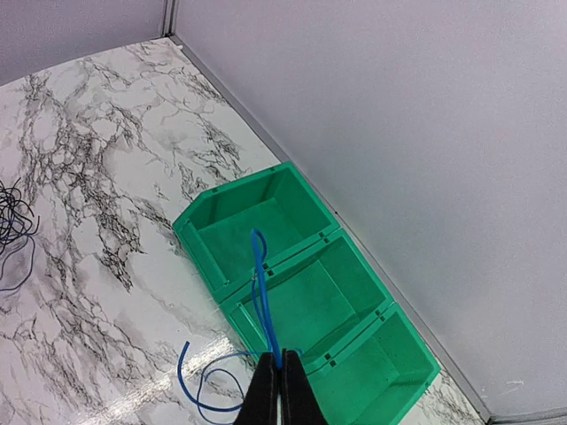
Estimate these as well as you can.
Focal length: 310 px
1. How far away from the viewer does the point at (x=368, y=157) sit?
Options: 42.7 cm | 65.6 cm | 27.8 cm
42.7 cm
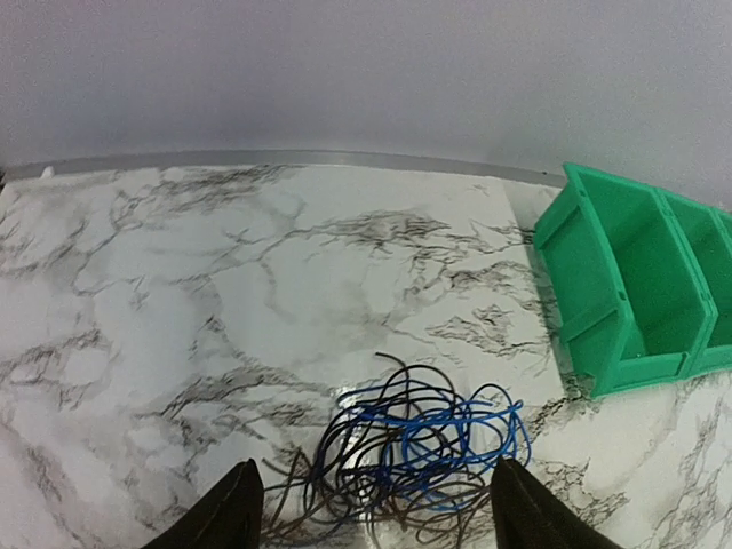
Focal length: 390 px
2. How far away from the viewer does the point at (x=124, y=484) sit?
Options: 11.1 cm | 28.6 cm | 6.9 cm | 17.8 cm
17.8 cm
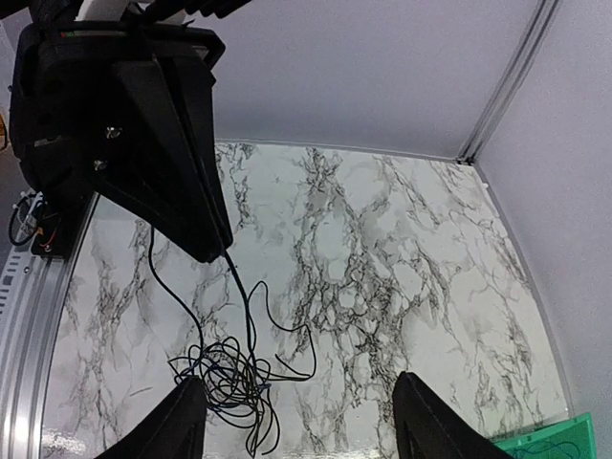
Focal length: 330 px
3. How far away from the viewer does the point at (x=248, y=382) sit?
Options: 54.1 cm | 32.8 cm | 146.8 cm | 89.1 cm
32.8 cm
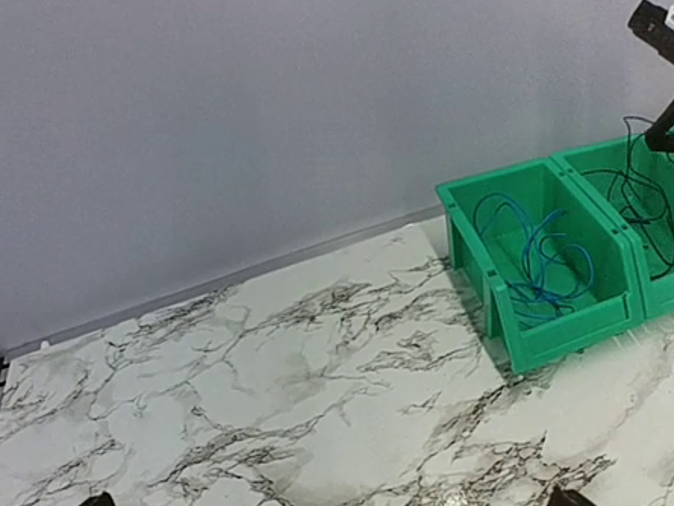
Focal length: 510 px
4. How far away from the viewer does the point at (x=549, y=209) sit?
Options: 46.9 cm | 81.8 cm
46.9 cm
